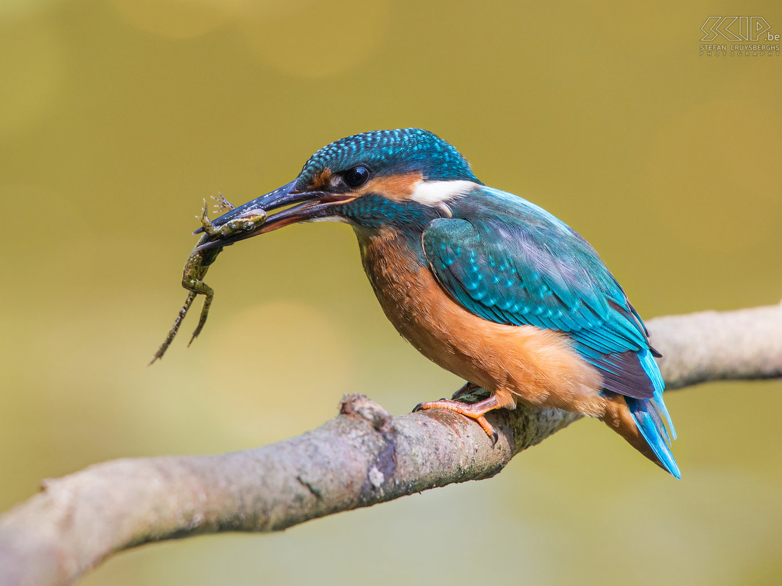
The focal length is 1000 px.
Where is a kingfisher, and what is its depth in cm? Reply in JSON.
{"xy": [484, 282], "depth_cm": 28.2}
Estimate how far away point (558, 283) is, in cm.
28.7
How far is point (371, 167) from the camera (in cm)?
29.5
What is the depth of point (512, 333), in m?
0.282
